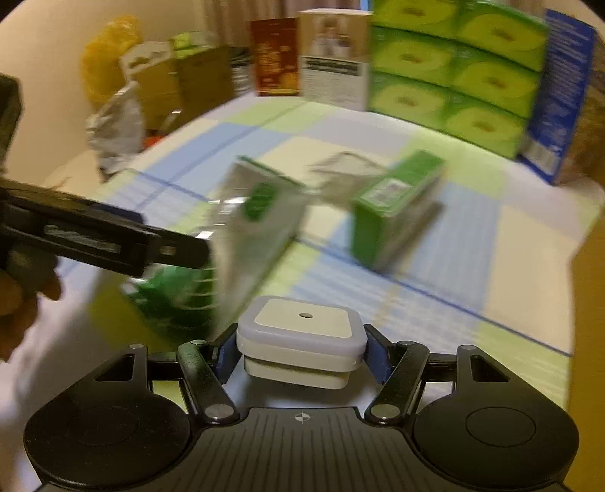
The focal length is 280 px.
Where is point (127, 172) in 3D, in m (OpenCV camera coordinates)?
(-0.255, -0.131, 0.349)

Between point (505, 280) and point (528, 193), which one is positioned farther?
point (528, 193)

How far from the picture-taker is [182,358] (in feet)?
0.273

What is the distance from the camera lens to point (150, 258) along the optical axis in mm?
122

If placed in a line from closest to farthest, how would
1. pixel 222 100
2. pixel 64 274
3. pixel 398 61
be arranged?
pixel 64 274, pixel 398 61, pixel 222 100

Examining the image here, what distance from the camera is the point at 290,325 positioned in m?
0.111

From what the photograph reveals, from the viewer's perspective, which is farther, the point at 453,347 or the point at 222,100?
the point at 222,100

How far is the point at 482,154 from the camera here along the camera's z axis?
34.2cm

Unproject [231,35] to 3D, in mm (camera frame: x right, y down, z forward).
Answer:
(-413, -1369, 1281)

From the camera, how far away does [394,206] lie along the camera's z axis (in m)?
0.183

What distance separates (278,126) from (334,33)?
7.51 inches

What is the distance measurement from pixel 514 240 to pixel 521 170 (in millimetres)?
188

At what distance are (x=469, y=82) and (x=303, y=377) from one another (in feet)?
1.414

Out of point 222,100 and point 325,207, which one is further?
point 222,100

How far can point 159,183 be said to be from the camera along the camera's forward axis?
1.043ft

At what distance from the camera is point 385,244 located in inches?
7.79

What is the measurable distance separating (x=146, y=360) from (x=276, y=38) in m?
0.534

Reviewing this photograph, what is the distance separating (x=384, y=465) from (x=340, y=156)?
10.98 inches

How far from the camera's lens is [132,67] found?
90.8cm

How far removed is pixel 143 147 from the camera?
2.914ft

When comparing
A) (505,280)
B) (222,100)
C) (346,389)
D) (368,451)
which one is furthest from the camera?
(222,100)

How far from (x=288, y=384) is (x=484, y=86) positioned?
440mm

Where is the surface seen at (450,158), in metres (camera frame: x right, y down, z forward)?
(0.204, -0.140, 0.329)
